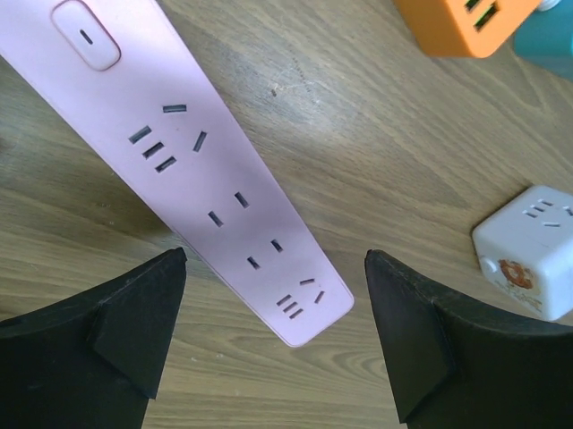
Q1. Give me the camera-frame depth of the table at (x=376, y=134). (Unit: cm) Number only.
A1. 18.1

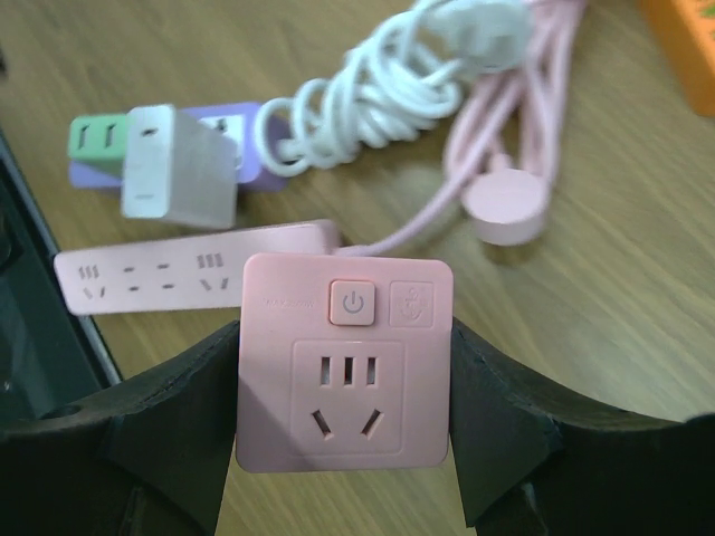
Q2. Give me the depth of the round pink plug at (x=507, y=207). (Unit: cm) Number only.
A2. 20.2

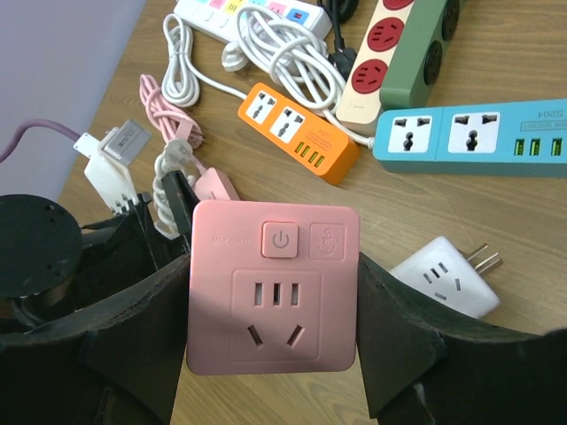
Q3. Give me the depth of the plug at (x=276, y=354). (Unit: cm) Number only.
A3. 11.8

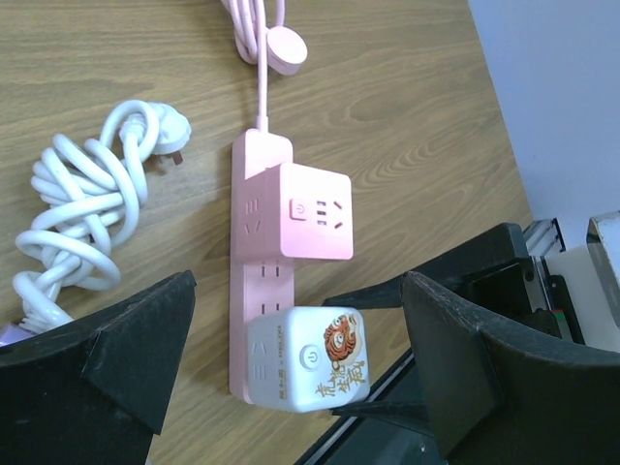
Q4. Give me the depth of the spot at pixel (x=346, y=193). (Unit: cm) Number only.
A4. 26.1

